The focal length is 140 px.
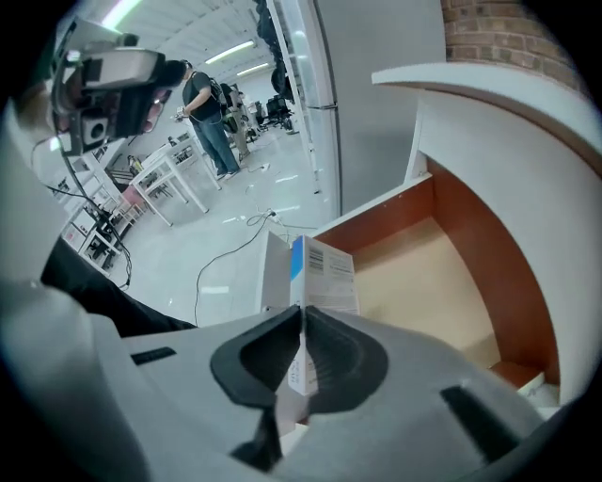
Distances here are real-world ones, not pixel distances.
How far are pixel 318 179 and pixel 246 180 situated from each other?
1.133 m

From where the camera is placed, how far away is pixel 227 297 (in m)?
0.779

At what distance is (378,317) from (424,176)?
0.236 metres

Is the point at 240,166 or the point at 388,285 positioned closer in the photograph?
the point at 388,285

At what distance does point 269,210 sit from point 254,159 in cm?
170.4

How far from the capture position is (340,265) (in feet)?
0.475

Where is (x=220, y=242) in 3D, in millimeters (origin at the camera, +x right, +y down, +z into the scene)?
(-698, 49, 1109)

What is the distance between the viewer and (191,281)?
0.911m

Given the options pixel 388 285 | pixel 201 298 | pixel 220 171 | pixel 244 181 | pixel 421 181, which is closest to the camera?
pixel 421 181

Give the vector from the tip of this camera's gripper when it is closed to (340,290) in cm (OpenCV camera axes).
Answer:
(4.5, 0.1, 2.8)

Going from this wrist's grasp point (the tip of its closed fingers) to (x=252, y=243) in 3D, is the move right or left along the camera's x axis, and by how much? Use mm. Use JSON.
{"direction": "left", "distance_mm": 365}

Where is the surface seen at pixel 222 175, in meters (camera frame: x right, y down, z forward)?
(-1.377, -1.058, 2.139)

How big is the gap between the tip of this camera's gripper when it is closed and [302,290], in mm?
15

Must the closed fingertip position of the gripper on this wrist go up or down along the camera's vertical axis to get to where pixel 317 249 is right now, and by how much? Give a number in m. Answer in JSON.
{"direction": "up", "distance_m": 0.040}

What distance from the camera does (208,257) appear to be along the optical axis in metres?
1.031

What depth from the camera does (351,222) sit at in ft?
0.741

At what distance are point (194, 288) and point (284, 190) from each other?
1.181 metres

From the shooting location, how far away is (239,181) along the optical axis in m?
1.840

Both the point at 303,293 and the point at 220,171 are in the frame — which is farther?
the point at 220,171

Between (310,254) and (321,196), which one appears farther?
(321,196)

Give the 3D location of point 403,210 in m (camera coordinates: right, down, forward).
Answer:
(0.172, -0.044, 0.206)

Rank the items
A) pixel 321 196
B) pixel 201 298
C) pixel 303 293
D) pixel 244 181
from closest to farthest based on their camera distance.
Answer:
pixel 303 293 → pixel 201 298 → pixel 321 196 → pixel 244 181

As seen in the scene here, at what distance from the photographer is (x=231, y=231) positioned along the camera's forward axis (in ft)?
3.847

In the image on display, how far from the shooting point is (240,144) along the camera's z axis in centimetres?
244.4

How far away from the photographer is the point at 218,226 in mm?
1262

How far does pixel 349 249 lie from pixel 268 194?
1302mm

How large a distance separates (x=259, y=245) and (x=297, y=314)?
0.950 metres
